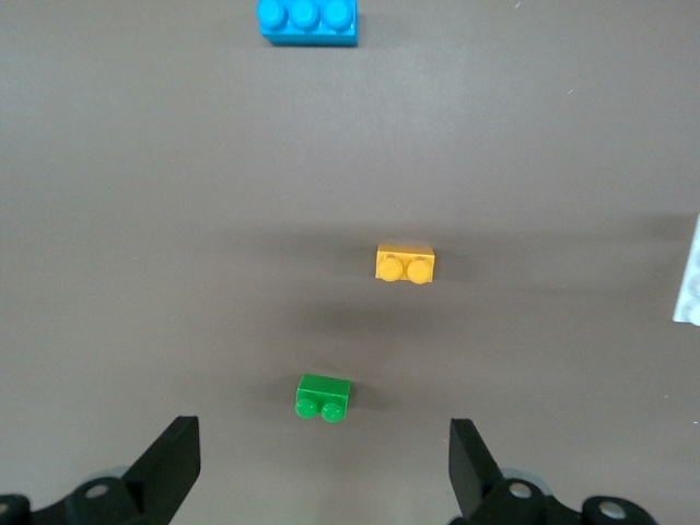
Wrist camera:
Question: How far from the camera would you say the green brick is? Roughly is fine. Spell it out.
Answer: twenty inches

Question: What's the 3D distance the spot at pixel x=37, y=58 to the spot at pixel x=603, y=353? Roughly is fine. Spell it out.
Answer: twenty-nine inches

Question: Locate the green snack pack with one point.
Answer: not in this picture

Question: Determine the distance from the spot at pixel x=230, y=329 to the spot at pixel x=260, y=423. Roughly is fine. Spell it out.
Answer: six inches

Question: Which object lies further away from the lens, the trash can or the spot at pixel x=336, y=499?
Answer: can't see any trash can

